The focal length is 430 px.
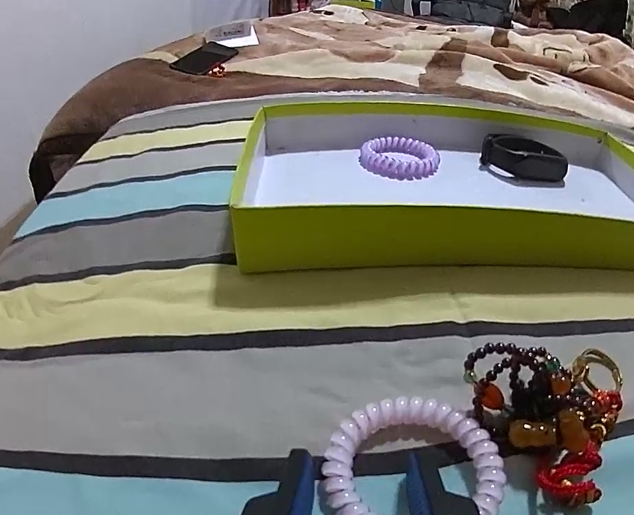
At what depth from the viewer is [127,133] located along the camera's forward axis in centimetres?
36.4

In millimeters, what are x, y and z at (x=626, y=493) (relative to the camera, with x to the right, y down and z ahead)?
(103, 73, 96)

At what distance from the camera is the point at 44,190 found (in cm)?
77.6

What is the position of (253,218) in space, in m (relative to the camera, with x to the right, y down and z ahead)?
(-0.025, -0.016, 0.170)

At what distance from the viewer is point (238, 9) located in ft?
6.756

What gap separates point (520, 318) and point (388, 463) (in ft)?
0.286

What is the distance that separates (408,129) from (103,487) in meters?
0.281

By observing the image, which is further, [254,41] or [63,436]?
[254,41]

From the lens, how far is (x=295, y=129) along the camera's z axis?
292 millimetres

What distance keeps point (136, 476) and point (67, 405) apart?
0.046m

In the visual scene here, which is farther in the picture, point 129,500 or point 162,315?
point 162,315

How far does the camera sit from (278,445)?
123 millimetres

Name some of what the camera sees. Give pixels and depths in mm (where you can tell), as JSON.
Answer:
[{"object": "green box", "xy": [468, 241], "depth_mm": 178}, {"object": "striped sheet", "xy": [158, 376], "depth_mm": 145}, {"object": "black band", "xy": [524, 156]}, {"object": "pale pink coil band", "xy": [340, 468]}, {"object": "purple coil", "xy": [400, 156]}]

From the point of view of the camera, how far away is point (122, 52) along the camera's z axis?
4.819ft

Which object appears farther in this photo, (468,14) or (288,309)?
(468,14)

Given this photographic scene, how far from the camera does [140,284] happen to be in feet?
0.614

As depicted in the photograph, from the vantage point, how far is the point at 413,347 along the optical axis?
5.94 inches

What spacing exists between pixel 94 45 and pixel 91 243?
1568 millimetres
